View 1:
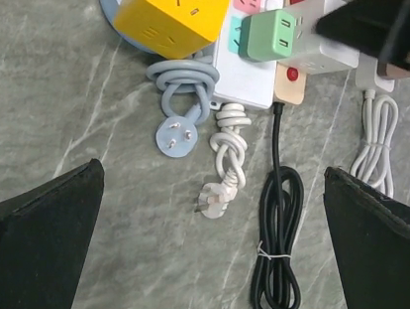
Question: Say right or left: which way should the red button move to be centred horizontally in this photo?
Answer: left

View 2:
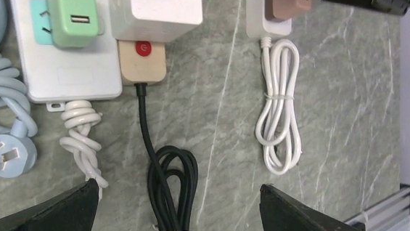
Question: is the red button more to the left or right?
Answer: left

